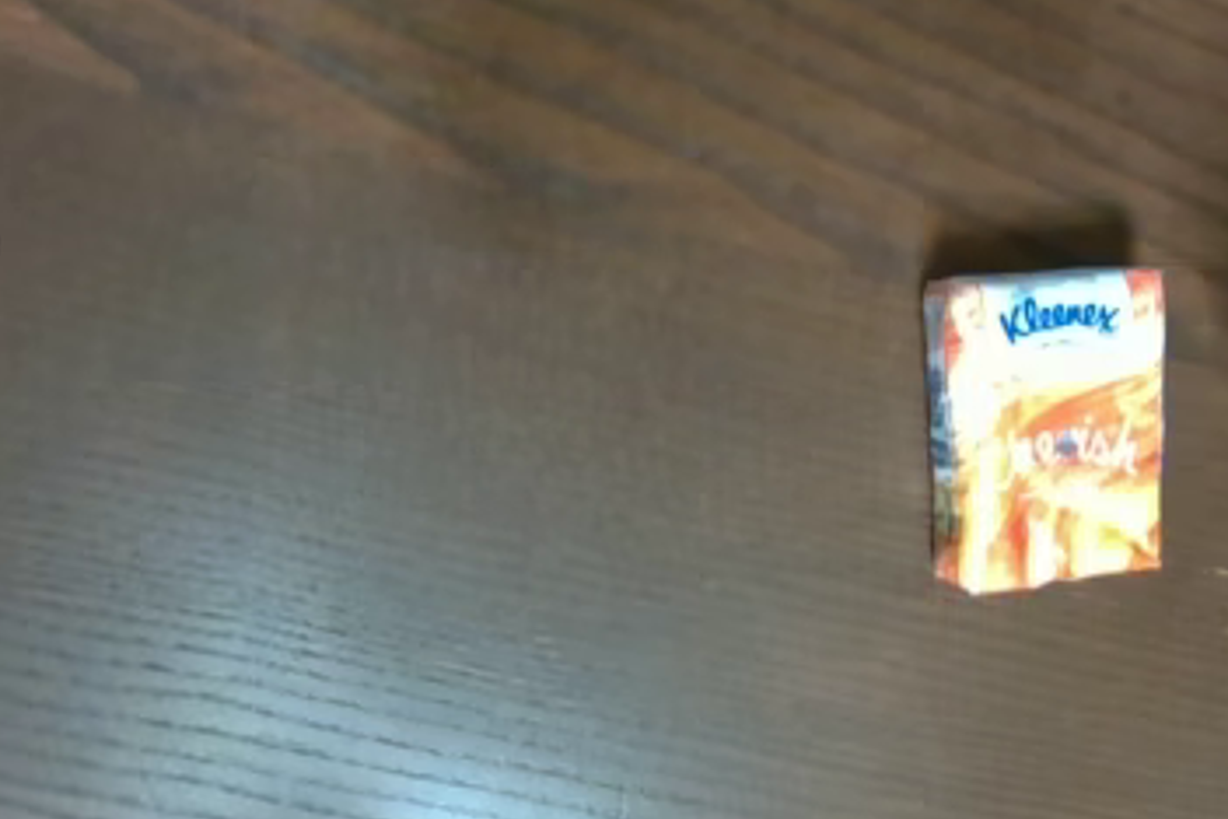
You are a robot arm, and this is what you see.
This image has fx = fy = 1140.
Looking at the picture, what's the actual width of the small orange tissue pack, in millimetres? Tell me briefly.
Probably around 57 mm.
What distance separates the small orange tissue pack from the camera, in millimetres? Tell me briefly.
Depth: 261 mm.
